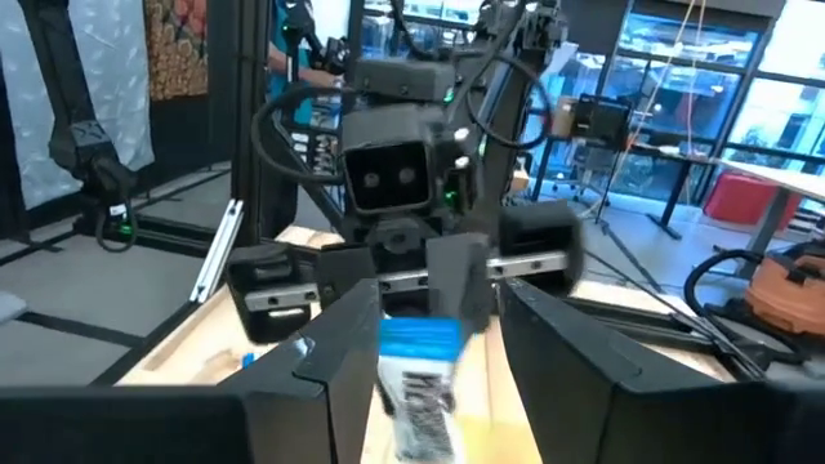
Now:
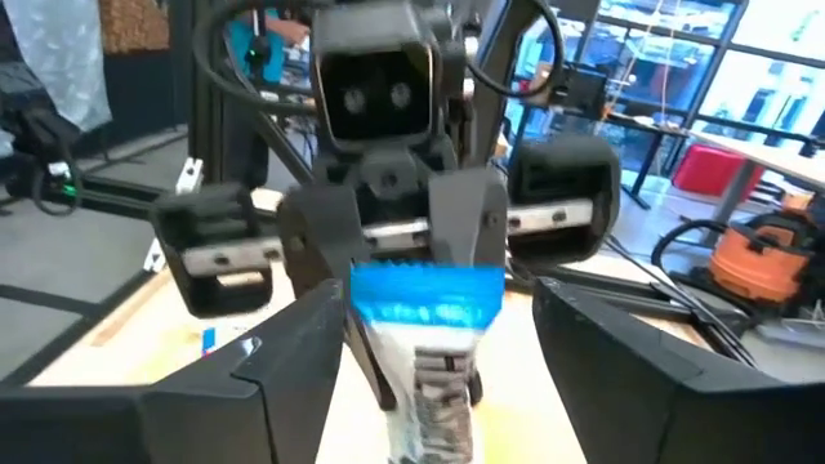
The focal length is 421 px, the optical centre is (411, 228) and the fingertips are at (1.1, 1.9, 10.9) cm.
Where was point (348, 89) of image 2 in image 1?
[367, 172]
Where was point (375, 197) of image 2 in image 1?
[388, 251]
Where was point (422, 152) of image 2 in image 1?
[424, 215]
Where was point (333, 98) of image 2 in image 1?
[356, 179]
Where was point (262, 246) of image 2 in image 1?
[303, 290]
